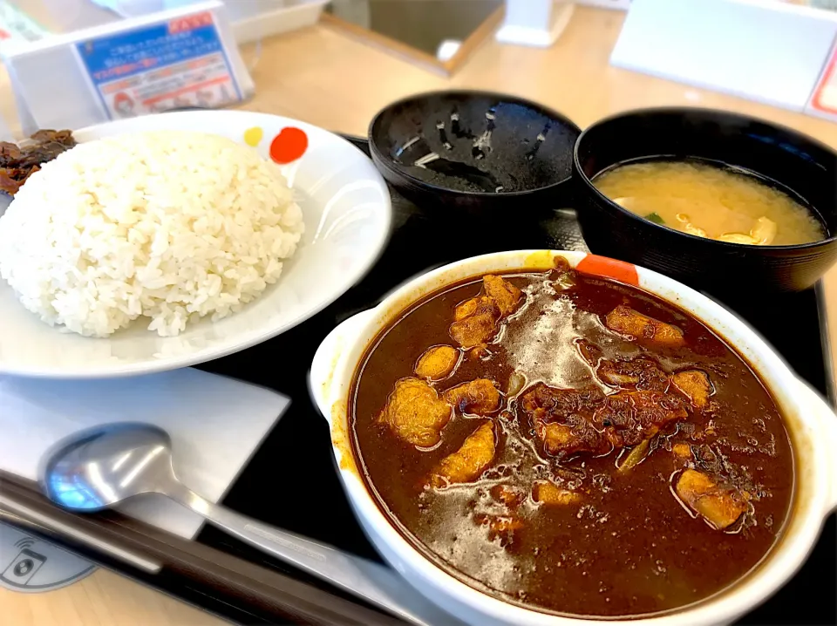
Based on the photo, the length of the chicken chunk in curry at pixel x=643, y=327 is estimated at 0.029 m.
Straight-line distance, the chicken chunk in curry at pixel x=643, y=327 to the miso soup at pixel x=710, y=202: 0.111 m.
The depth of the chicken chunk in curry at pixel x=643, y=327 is 0.295 m.
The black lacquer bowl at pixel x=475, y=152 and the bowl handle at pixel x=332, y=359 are 0.179 m apart.
